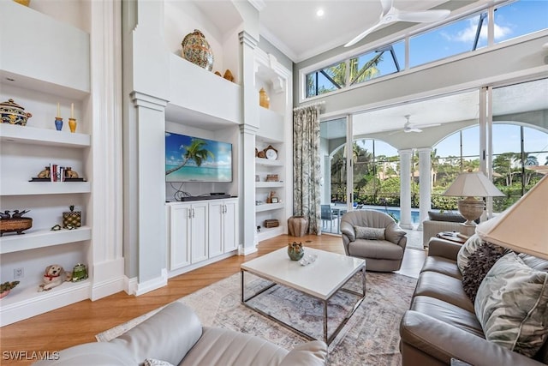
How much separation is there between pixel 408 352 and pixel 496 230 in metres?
0.80

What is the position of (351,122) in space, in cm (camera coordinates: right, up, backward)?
(169, 132, -463)

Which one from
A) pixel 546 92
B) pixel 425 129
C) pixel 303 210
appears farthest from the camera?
pixel 425 129

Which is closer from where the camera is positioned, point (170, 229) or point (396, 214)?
point (170, 229)

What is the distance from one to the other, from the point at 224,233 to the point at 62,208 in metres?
1.97

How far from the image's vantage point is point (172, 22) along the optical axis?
3.30 meters

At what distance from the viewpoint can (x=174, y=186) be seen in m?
3.50

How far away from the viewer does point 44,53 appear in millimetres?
2047

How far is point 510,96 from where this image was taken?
318cm

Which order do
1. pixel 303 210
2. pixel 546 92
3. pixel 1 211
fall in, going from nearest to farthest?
pixel 1 211, pixel 546 92, pixel 303 210

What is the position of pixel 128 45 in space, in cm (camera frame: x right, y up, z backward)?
(-166, 156, -242)

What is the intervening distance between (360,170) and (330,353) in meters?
4.26

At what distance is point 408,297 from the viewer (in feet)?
7.48

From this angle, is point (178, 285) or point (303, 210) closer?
point (178, 285)

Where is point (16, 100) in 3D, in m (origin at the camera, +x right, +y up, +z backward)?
(-2.57, 0.82, -2.13)

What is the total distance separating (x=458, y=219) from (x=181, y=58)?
502cm

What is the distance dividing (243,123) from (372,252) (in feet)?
9.16

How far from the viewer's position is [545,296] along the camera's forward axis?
3.04 feet

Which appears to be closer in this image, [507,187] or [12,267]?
[12,267]

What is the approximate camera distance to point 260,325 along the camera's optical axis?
1878 mm

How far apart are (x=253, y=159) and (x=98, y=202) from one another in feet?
7.62

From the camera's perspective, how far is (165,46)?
264 centimetres

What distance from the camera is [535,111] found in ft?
10.0
